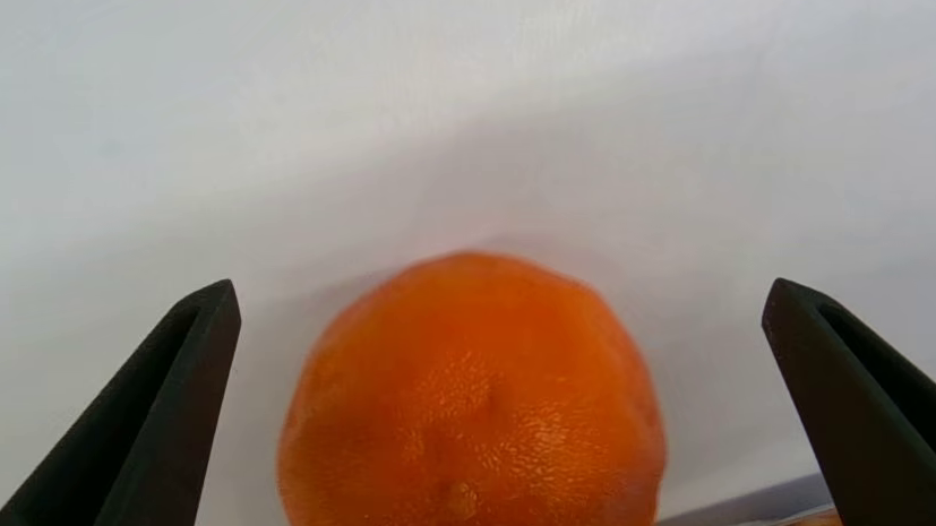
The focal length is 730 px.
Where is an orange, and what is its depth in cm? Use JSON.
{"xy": [473, 447], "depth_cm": 11.4}
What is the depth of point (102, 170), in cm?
17.7
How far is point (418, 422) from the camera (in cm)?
11.5
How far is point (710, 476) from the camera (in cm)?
19.3
